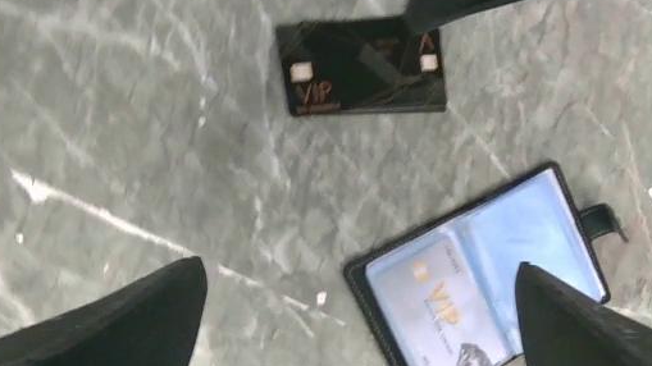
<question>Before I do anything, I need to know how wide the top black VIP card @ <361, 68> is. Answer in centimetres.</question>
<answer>5.5</answer>
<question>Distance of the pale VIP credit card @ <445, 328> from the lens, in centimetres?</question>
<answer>33.9</answer>
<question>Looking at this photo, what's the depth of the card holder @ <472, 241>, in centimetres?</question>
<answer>34.2</answer>
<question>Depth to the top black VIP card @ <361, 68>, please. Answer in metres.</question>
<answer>0.329</answer>
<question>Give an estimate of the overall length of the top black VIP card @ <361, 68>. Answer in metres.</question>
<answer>0.098</answer>
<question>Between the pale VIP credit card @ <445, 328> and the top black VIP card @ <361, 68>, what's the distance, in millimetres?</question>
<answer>165</answer>
